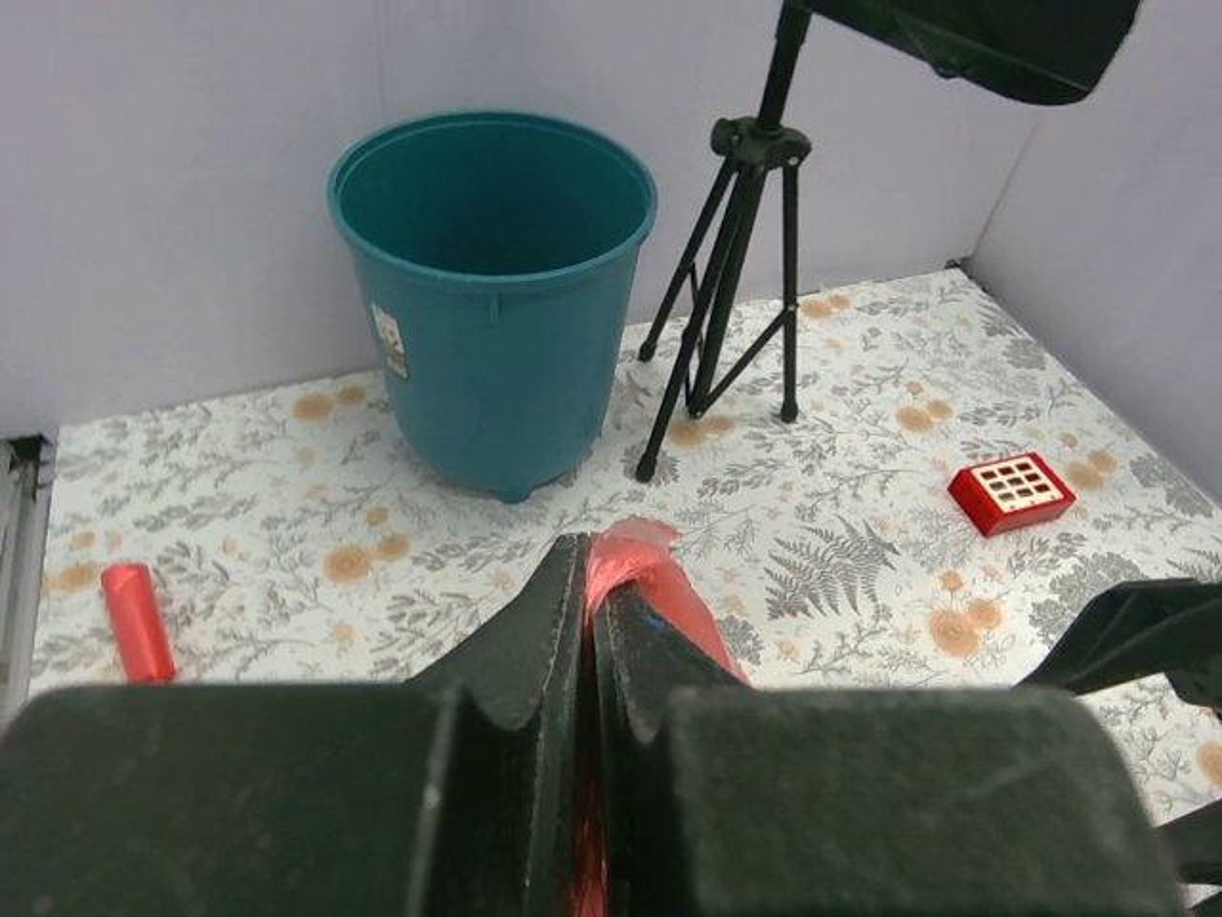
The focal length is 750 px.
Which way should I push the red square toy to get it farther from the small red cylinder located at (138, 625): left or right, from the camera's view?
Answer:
right
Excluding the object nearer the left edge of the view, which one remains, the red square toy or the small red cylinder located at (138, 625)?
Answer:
the red square toy
